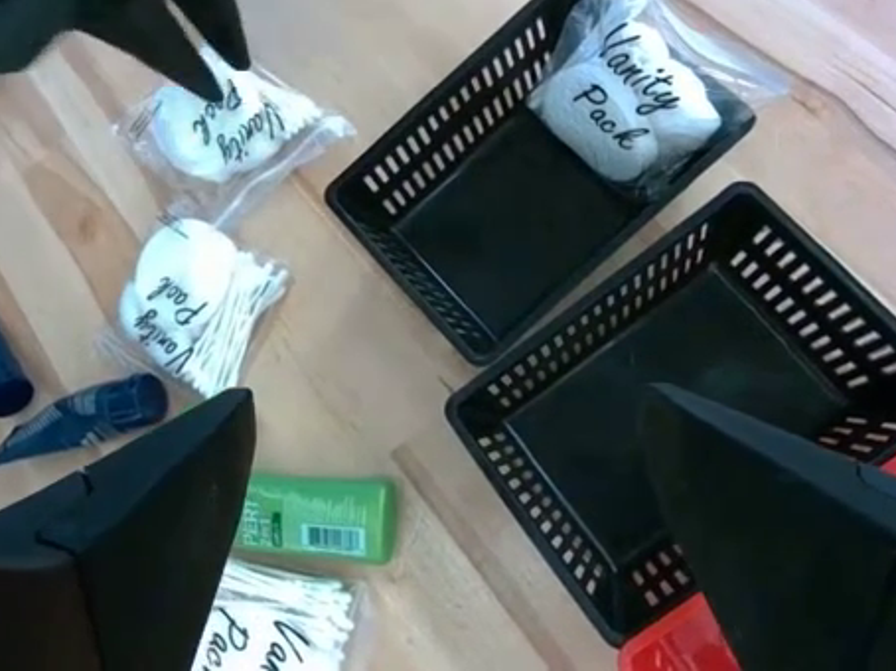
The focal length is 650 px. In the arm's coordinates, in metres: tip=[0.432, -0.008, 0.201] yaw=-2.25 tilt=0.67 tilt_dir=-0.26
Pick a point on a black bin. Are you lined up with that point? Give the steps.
Black bin: at (735, 316)
Where the gripper would land, going straight down: (560, 454)
Gap right in the image ≈ 0.082 m
Gap up in the image ≈ 0.061 m
Image right, in the arm's axes = (cos(yaw), sin(yaw)) = (cos(-2.25), sin(-2.25)) = (-0.628, -0.778)
Image up, in the arm's axes = (-sin(yaw), cos(yaw)) = (0.778, -0.628)
Move = gap right * image right + gap up * image up = 0.082 * (-0.628, -0.778) + 0.061 * (0.778, -0.628) = (-0.004, -0.102) m
Target = tip + move = (0.432, -0.008) + (-0.004, -0.102) = (0.428, -0.110) m
Length of the move = sqrt((-0.004)^2 + (-0.102)^2) = 0.102 m
Lined up (within 0.02 m)? 0.102 >= 0.02, so no
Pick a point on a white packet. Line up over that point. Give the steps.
White packet: at (227, 147)
Where the gripper would land, going straight down: (560, 454)
Gap right in the image ≈ -0.170 m
Gap up in the image ≈ 0.170 m
Image right, in the arm's axes = (cos(yaw), sin(yaw)) = (cos(-2.25), sin(-2.25)) = (-0.628, -0.778)
Image up, in the arm's axes = (-sin(yaw), cos(yaw)) = (0.778, -0.628)
Move = gap right * image right + gap up * image up = -0.170 * (-0.628, -0.778) + 0.170 * (0.778, -0.628) = (0.239, 0.026) m
Target = tip + move = (0.432, -0.008) + (0.239, 0.026) = (0.671, 0.018) m
Length of the move = sqrt(0.239^2 + 0.026^2) = 0.240 m
Lined up before moving (within 0.02 m)? 0.240 >= 0.02, so no
